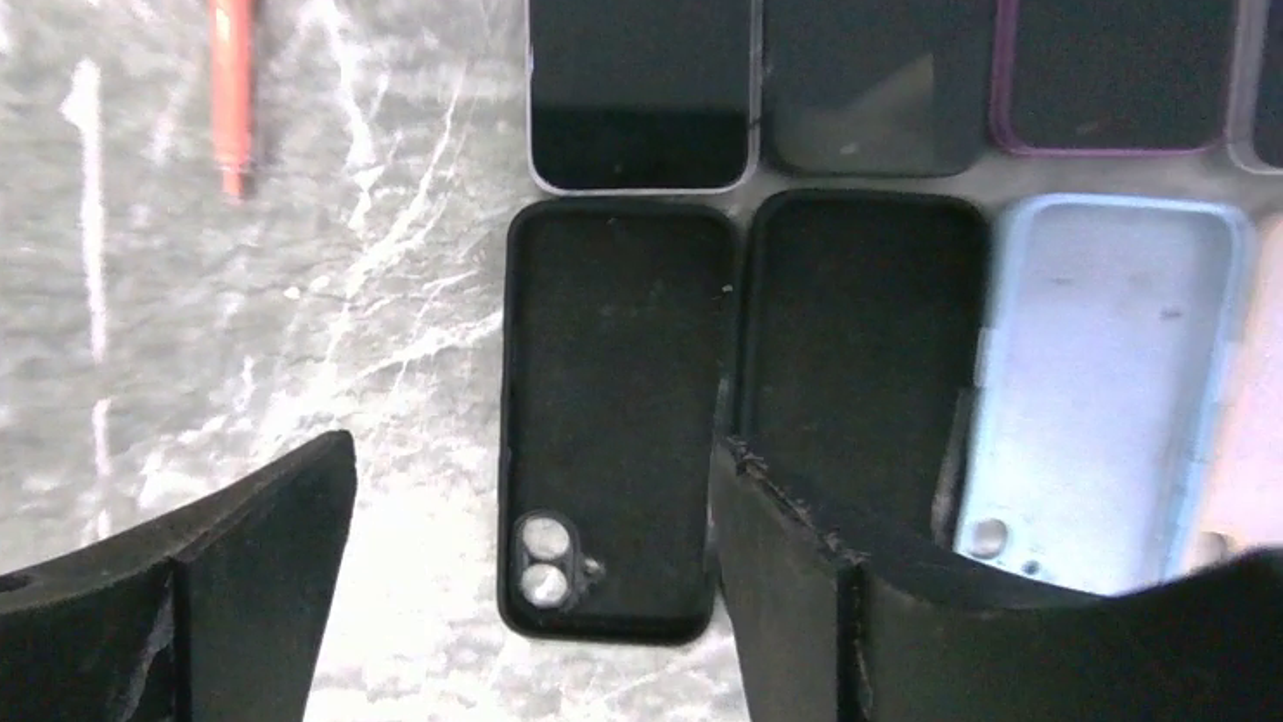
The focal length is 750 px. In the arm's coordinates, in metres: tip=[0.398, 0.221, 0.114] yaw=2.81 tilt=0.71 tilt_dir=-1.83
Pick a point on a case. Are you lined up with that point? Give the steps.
Case: at (1122, 267)
Where the gripper would land if lowered vertically: (566, 360)
Offset right in the picture ≈ 0.181 m
Offset up in the picture ≈ 0.032 m
Picture right, in the arm's axes = (cos(yaw), sin(yaw)) = (cos(2.81), sin(2.81)) = (-0.946, 0.326)
Picture up, in the arm's axes = (-sin(yaw), cos(yaw)) = (-0.326, -0.946)
Move = offset right * picture right + offset up * picture up = 0.181 * (-0.946, 0.326) + 0.032 * (-0.326, -0.946) = (-0.182, 0.029) m
Target = tip + move = (0.398, 0.221) + (-0.182, 0.029) = (0.216, 0.250) m
Distance to move = sqrt((-0.182)^2 + 0.029^2) = 0.184 m
Lined up (within 0.02 m)? 0.184 >= 0.02, so no
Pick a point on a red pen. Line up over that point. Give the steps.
Red pen: at (229, 97)
Where the gripper would land if lowered vertically: (566, 360)
Offset right in the picture ≈ -0.106 m
Offset up in the picture ≈ 0.085 m
Picture right, in the arm's axes = (cos(yaw), sin(yaw)) = (cos(2.81), sin(2.81)) = (-0.946, 0.326)
Picture up, in the arm's axes = (-sin(yaw), cos(yaw)) = (-0.326, -0.946)
Move = offset right * picture right + offset up * picture up = -0.106 * (-0.946, 0.326) + 0.085 * (-0.326, -0.946) = (0.073, -0.115) m
Target = tip + move = (0.398, 0.221) + (0.073, -0.115) = (0.471, 0.106) m
Distance to move = sqrt(0.073^2 + (-0.115)^2) = 0.136 m
Lined up to begin with (within 0.02 m)? 0.136 >= 0.02, so no
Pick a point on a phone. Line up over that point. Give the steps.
Phone: at (643, 99)
Where the gripper would land if lowered vertically: (566, 360)
Offset right in the picture ≈ 0.024 m
Offset up in the picture ≈ 0.083 m
Picture right, in the arm's axes = (cos(yaw), sin(yaw)) = (cos(2.81), sin(2.81)) = (-0.946, 0.326)
Picture up, in the arm's axes = (-sin(yaw), cos(yaw)) = (-0.326, -0.946)
Move = offset right * picture right + offset up * picture up = 0.024 * (-0.946, 0.326) + 0.083 * (-0.326, -0.946) = (-0.050, -0.071) m
Target = tip + move = (0.398, 0.221) + (-0.050, -0.071) = (0.348, 0.150) m
Distance to move = sqrt((-0.050)^2 + (-0.071)^2) = 0.087 m
Lined up to begin with (within 0.02 m)? 0.087 >= 0.02, so no
